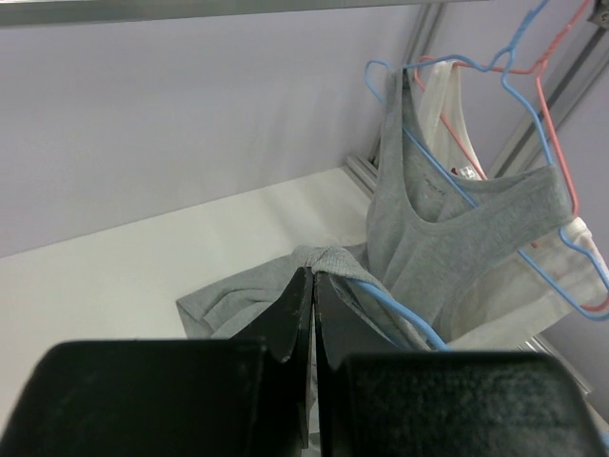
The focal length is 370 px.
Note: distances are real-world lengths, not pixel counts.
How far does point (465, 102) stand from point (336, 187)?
310mm

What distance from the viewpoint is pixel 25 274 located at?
579 mm

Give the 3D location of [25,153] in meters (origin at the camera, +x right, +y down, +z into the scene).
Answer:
(-0.382, -0.101, 0.494)

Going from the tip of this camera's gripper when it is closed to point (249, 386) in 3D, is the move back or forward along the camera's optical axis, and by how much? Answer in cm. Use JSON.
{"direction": "back", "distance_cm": 11.3}

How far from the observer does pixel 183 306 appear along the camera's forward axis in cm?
58.2

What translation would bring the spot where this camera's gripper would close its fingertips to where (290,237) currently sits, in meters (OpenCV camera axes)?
(-0.037, -0.003, 0.563)

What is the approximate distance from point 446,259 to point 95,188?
1.743 feet

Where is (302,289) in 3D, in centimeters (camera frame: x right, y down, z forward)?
(-0.2, 1.9, 11.7)

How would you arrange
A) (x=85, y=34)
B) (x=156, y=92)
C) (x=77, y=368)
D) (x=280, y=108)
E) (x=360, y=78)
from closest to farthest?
(x=77, y=368), (x=85, y=34), (x=156, y=92), (x=280, y=108), (x=360, y=78)

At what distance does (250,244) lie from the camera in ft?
2.255

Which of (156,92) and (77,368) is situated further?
(156,92)

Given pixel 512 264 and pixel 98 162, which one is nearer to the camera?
pixel 512 264

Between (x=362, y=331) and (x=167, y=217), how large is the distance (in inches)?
26.55

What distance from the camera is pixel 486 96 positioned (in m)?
0.589

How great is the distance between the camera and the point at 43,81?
0.444m

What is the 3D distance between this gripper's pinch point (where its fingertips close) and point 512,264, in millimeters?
313

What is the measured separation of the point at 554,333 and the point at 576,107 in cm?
36.2

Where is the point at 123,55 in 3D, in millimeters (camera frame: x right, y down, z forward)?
(-237, -221, 468)

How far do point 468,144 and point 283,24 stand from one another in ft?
1.050

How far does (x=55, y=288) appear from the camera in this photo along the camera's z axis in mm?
572

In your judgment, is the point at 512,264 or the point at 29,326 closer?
the point at 512,264

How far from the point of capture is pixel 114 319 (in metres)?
0.557

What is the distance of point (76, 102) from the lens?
1.577 feet

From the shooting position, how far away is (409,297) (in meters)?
0.461

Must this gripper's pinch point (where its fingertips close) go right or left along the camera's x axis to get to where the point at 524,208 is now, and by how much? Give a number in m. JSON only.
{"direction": "right", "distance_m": 0.186}

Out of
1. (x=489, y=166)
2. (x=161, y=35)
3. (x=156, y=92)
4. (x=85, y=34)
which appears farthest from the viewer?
(x=489, y=166)

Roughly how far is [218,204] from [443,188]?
18.08 inches
